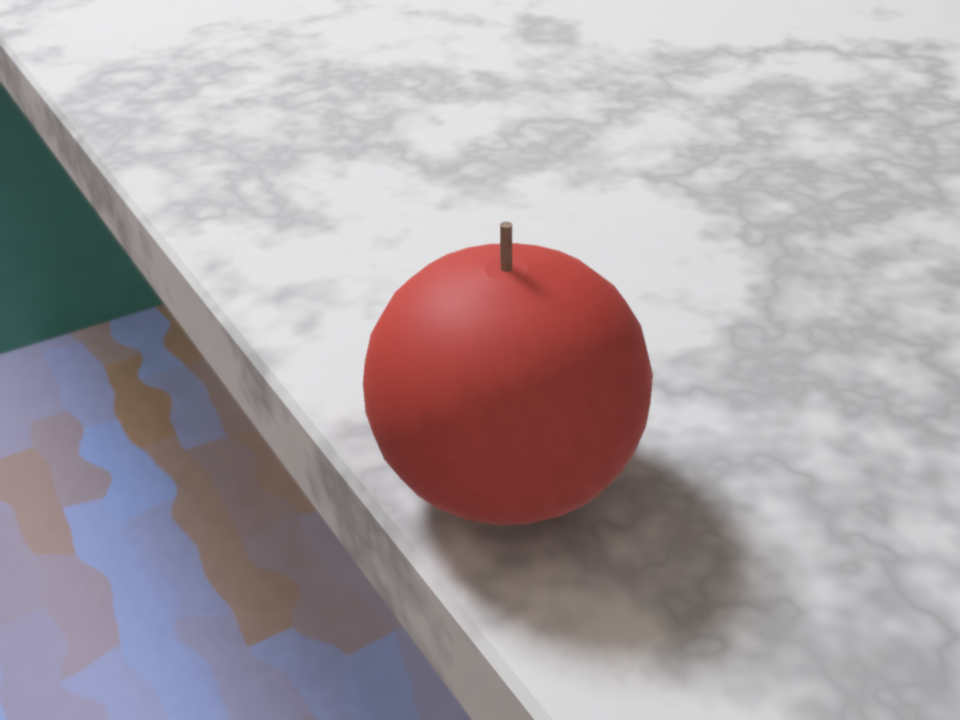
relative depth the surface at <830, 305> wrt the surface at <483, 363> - 10 centimeters
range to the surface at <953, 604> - 24 centimeters
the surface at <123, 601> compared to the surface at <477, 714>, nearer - The surface at <477, 714>
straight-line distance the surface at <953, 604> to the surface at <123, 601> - 114 centimeters
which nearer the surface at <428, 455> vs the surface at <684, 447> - The surface at <428, 455>
